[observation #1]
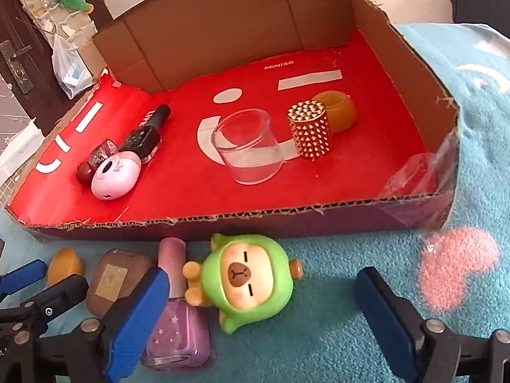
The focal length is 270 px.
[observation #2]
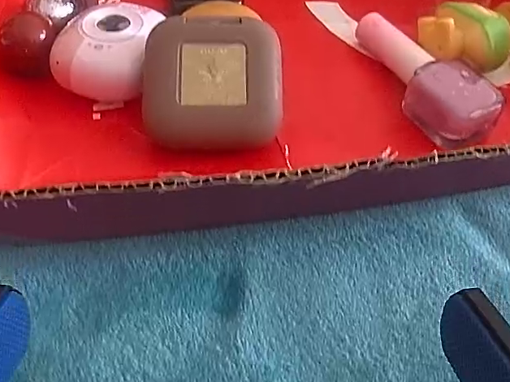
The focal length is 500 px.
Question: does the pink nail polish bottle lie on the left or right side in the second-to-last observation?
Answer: left

